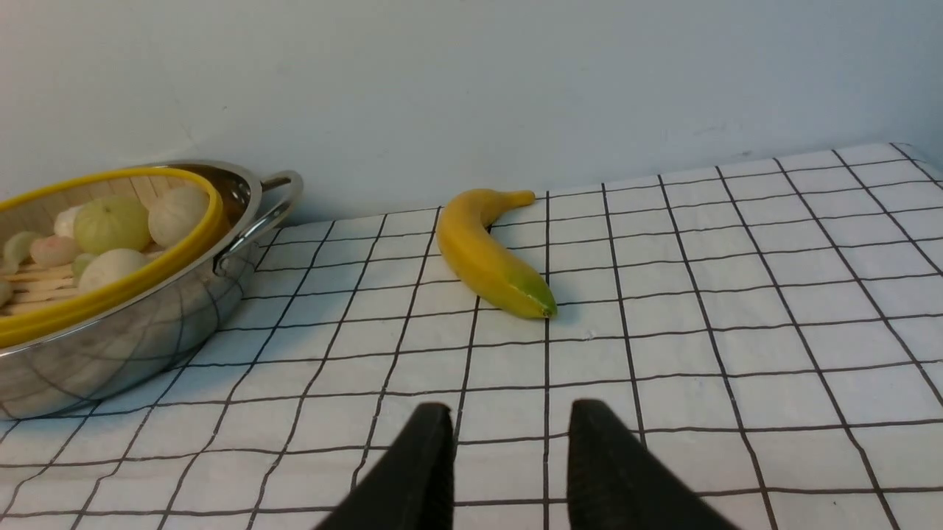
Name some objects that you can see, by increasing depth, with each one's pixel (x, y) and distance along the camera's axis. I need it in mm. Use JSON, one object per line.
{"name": "metal bowl", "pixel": [102, 356], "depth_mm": 393}
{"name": "yellow banana", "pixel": [496, 274], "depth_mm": 421}
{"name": "pale green round fruit", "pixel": [102, 225], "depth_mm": 477}

